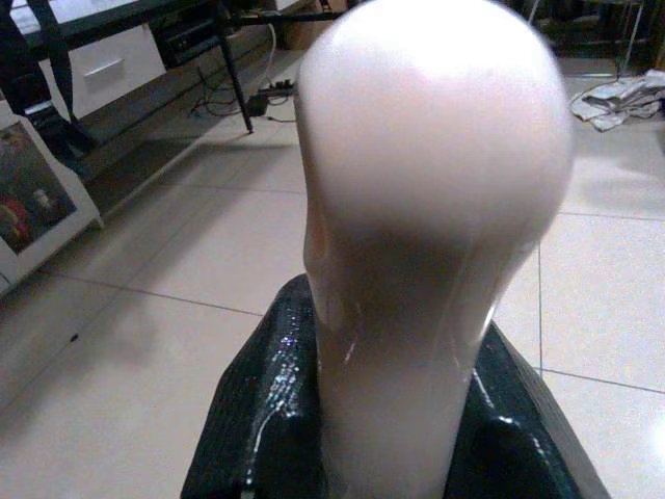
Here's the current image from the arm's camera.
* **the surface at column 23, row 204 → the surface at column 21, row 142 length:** 16 centimeters
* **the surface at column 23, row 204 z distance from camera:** 108 centimeters
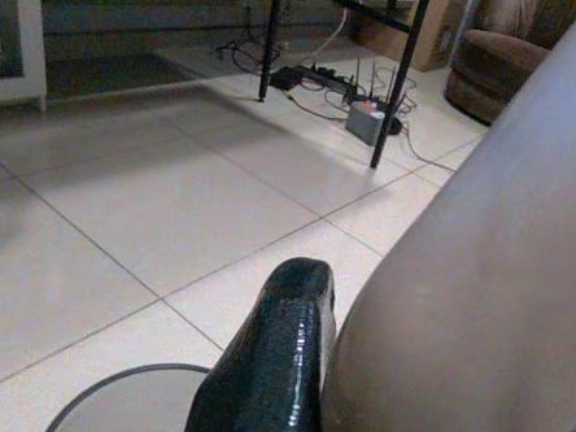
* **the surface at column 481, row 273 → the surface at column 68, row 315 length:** 94 centimeters
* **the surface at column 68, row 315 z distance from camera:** 90 centimeters
